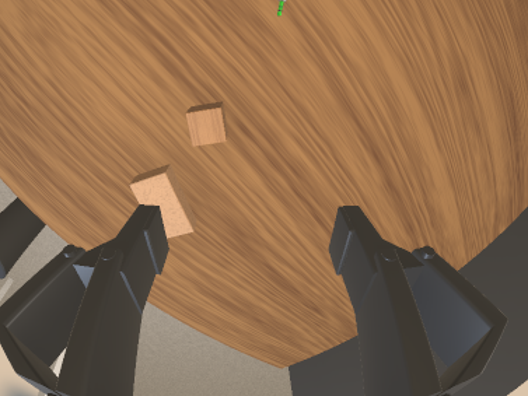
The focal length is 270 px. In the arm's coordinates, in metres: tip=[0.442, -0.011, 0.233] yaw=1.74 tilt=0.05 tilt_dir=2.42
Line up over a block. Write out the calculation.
Block: pixel (207, 123)
Spot straight below the gripper: (242, 125)
Offset right in the picture ≈ -0.028 m
Offset up in the picture ≈ 0.010 m
Picture right, in the arm's axes = (cos(yaw), sin(yaw)) = (cos(1.74), sin(1.74)) = (-0.168, 0.986)
Picture up, in the arm's axes = (-sin(yaw), cos(yaw)) = (-0.986, -0.168)
Move = offset right × picture right + offset up × picture up = -0.028 × (-0.168, 0.986) + 0.010 × (-0.986, -0.168) = (-0.005, -0.029) m
Goal = tip + move = (0.442, -0.011) + (-0.005, -0.029) = (0.437, -0.040) m
Length of the move = √((-0.005)² + (-0.029)²) = 0.029 m
Lined up to begin with (within 0.02 m)? 0.029 ≥ 0.02, so no
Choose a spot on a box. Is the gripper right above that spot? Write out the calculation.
Box: pixel (167, 196)
Spot straight below the gripper: (242, 125)
Offset right in the picture ≈ -0.072 m
Offset up in the picture ≈ -0.061 m
Picture right, in the arm's axes = (cos(yaw), sin(yaw)) = (cos(1.74), sin(1.74)) = (-0.168, 0.986)
Picture up, in the arm's axes = (-sin(yaw), cos(yaw)) = (-0.986, -0.168)
Move = offset right × picture right + offset up × picture up = -0.072 × (-0.168, 0.986) + (-0.061) × (-0.986, -0.168) = (0.072, -0.061) m
Goal = tip + move = (0.442, -0.011) + (0.072, -0.061) = (0.514, -0.072) m
Length of the move = √(0.072² + (-0.061)²) = 0.094 m
Lined up (within 0.02 m)? 0.094 ≥ 0.02, so no
